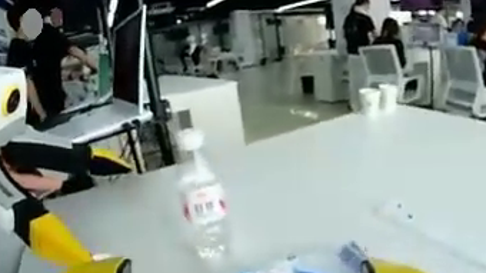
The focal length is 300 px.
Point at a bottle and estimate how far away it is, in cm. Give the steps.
Position in the image: (203, 200)
Opposite edges: (182, 202), (224, 193)
Apparent size = √((224 − 182)² + (202 − 193)²) = 43 px
Real size ≈ 5.4 cm
Distance = focal length × real size ÷ apparent size = 300 × 5.4 ÷ 43 = 37.7 cm
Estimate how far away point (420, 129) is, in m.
0.743
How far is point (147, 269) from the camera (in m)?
0.376
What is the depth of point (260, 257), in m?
0.379
